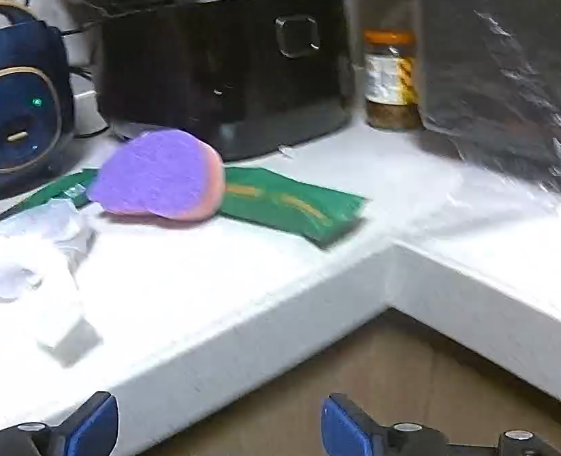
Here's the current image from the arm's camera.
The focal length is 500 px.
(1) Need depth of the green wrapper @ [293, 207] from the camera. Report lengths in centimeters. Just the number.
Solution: 36.6
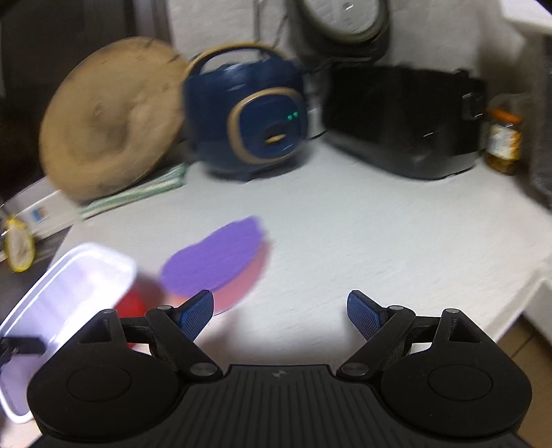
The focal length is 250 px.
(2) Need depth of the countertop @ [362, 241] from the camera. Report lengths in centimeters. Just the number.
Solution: 26.2
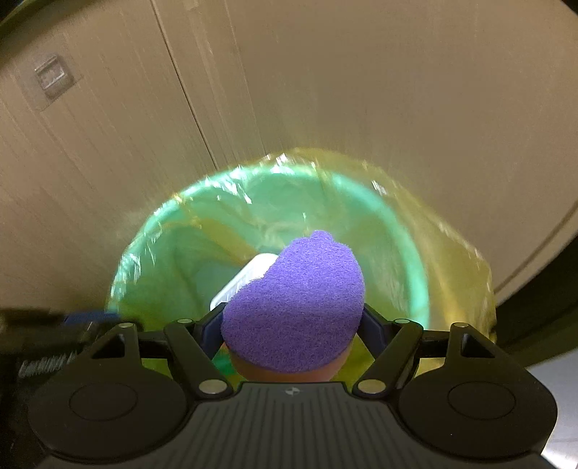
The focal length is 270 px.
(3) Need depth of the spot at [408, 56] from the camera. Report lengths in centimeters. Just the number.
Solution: 15.9
